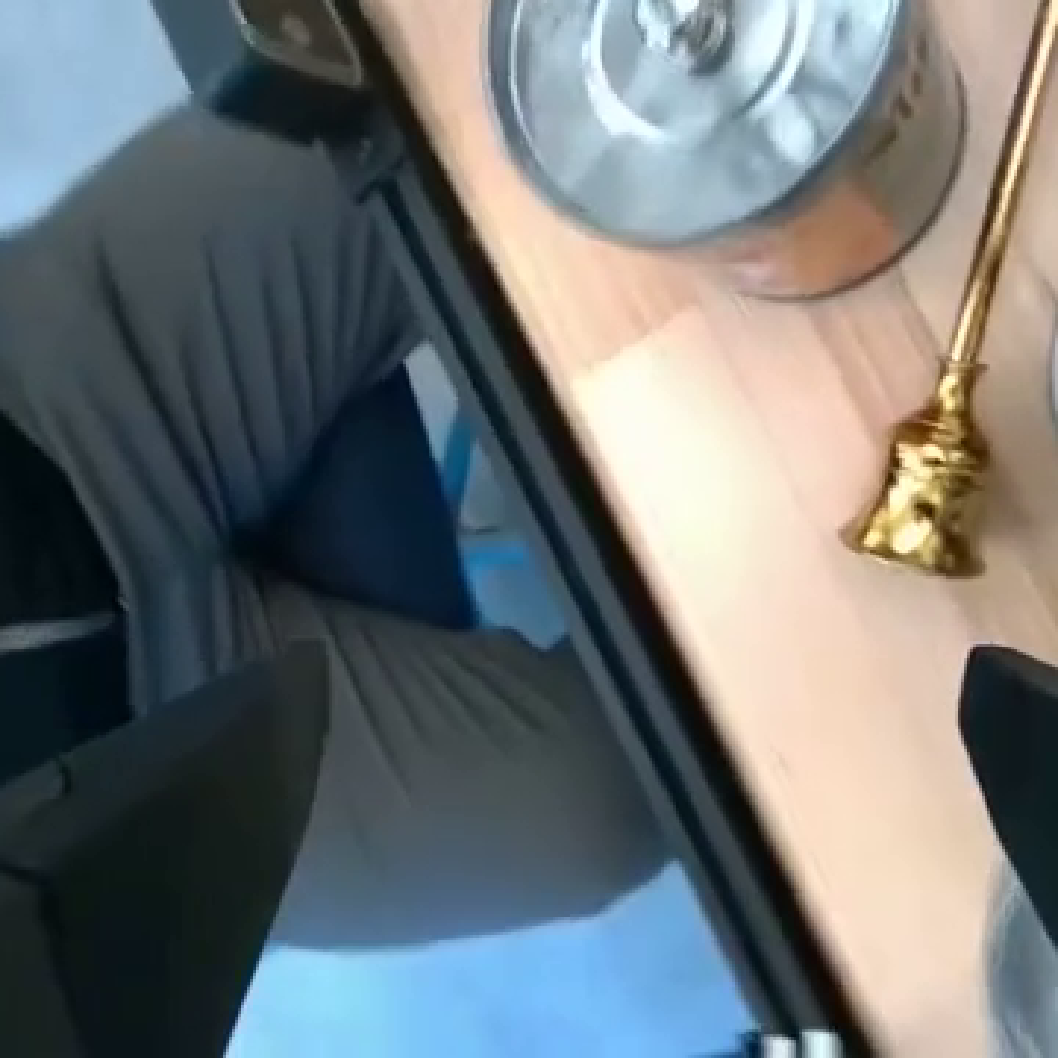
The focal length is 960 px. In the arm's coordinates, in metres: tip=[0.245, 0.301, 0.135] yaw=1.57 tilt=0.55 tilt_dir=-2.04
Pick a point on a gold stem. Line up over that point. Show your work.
Gold stem: pixel (997, 221)
Spot straight below the gripper: (867, 553)
Offset right in the picture ≈ 0.022 m
Offset up in the picture ≈ 0.073 m
Picture right, in the arm's axes = (cos(yaw), sin(yaw)) = (cos(1.57), sin(1.57)) = (0.001, 1.000)
Picture up, in the arm's axes = (-sin(yaw), cos(yaw)) = (-1.000, 0.001)
Move = offset right × picture right + offset up × picture up = 0.022 × (0.001, 1.000) + 0.073 × (-1.000, 0.001) = (-0.073, 0.022) m
Target = tip + move = (0.245, 0.301) + (-0.073, 0.022) = (0.172, 0.323) m
Length of the move = √((-0.073)² + 0.022²) = 0.076 m
Lined up before the move (within 0.02 m)? 0.076 ≥ 0.02, so no
